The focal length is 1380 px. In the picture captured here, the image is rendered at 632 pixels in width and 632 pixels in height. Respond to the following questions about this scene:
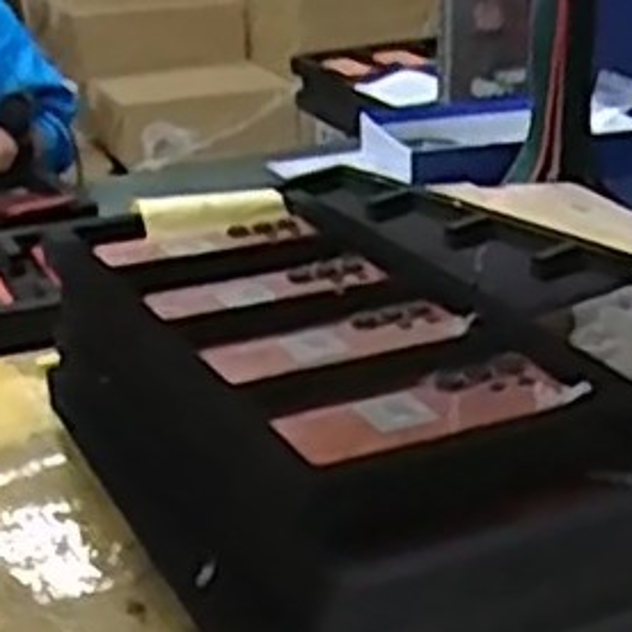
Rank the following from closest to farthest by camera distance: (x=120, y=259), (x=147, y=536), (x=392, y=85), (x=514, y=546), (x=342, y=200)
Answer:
(x=514, y=546) → (x=147, y=536) → (x=120, y=259) → (x=342, y=200) → (x=392, y=85)

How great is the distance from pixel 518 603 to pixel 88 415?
15.53 inches

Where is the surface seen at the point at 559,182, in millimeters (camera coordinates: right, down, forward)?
(269, -147, 1516)

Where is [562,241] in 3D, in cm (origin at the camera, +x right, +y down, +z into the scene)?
(23.5, -7.1, 131.1)

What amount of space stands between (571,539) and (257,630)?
0.17 metres

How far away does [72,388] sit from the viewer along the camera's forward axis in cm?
102.4

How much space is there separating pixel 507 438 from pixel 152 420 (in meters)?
0.25

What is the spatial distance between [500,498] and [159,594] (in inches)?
9.04

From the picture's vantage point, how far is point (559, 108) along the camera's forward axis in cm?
149.5

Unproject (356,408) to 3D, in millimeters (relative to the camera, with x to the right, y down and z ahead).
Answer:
(22, 52, 763)

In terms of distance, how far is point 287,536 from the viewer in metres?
0.72

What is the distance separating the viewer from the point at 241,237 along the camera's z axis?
3.561 feet

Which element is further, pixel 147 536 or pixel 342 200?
pixel 342 200

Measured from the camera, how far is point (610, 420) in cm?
75.8

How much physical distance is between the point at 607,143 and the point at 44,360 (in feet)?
2.44

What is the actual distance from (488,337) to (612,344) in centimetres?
9.7

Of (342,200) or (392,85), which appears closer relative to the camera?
(342,200)

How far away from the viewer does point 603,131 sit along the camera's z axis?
1607mm

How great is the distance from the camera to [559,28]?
57.79 inches

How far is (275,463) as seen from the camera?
2.419 ft

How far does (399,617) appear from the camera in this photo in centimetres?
67.8

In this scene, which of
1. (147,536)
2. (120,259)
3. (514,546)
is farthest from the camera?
(120,259)

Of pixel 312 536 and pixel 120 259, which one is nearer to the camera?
pixel 312 536
